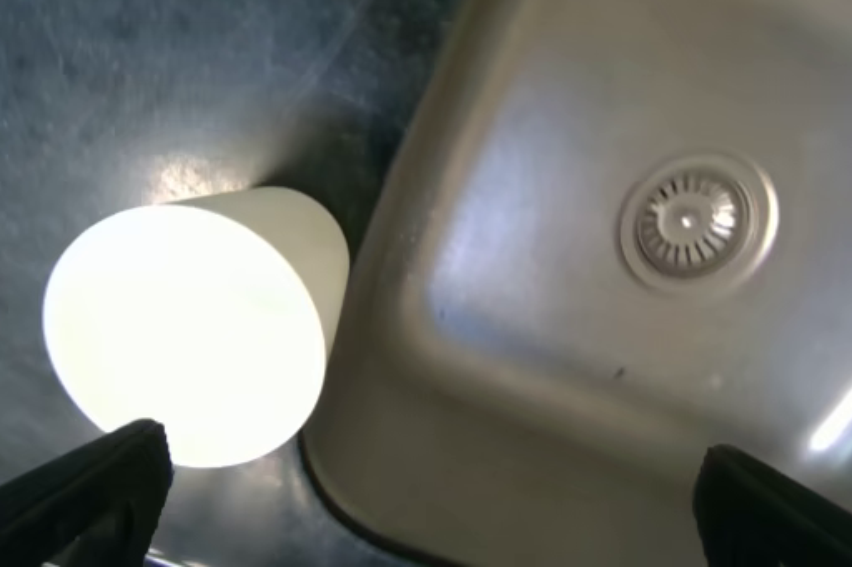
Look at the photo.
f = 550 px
[request] Suppose the drain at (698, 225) was accidentally set down in the white cup's spot. To return it, should it go right or left in this view?
[reply] right
[request] If something moved straight from the lens to each object at the same pace, which trip, to the drain or the white cup, would be slower?
[reply] the drain
[request] If the arm is centered on the white cup and needs to be centered on the drain, does it move left or right in the camera view?
[reply] right
[request] Consider two claims. First: the drain is farther from the lens than the white cup. Second: the white cup is farther from the lens than the drain. Which one is correct, the second claim or the first claim?
[reply] the first claim
